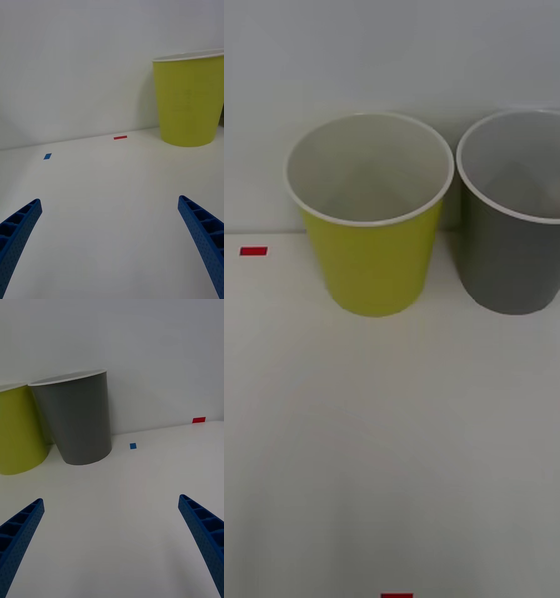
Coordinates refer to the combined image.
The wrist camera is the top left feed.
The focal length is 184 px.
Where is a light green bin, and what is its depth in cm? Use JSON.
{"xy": [189, 103], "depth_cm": 44.8}
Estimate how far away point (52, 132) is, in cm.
66.2
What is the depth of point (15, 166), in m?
0.572
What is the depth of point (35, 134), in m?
0.664
